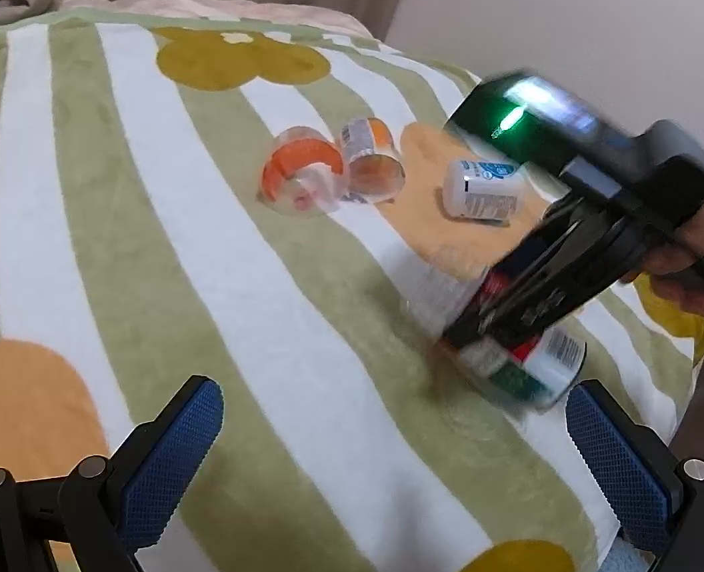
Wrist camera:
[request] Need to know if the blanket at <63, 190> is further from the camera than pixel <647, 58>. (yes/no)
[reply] no
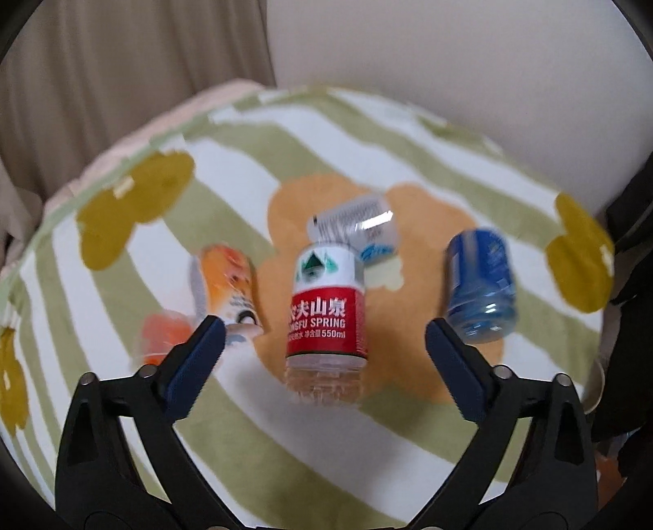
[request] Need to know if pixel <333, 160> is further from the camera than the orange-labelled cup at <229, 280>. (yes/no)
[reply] yes
